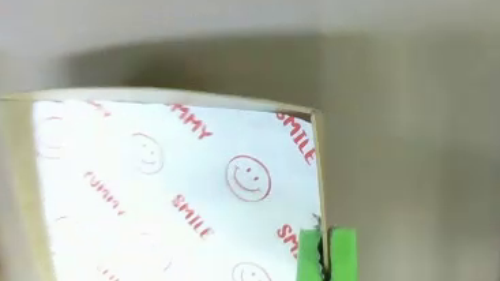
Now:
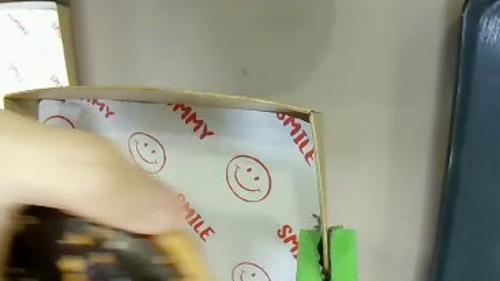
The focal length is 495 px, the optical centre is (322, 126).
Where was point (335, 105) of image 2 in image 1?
hidden
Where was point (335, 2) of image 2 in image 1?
[332, 60]
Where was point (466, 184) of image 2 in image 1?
out of view
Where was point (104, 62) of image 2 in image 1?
out of view
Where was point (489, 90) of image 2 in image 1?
out of view
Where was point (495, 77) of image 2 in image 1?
out of view
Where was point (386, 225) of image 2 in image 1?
out of view
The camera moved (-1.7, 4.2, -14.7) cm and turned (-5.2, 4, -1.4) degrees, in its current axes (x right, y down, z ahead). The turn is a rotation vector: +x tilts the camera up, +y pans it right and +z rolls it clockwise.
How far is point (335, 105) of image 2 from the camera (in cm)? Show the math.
Match in image 1: hidden, so can't triangulate
Estimated depth: about 35.7 cm
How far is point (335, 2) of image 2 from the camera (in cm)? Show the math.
Match in image 1: (332, 60)
Lens distortion: small
Corrected for the turn = (332, 60) rotated by (5.2, -4, 1.4) degrees = (299, 13)
Parallax in x = 299 - 335 = -36 px
Pixels from centre = 299 - 322 = -23 px
Depth = (focal length * move right - pixels from centre * move ahead) / parallax = (495 * (-1.7) - (-23) * (-14.7)) / (-36) = (-841.5 - 338.1) / (-36) = -1179.6 / (-36) = 32.8 cm
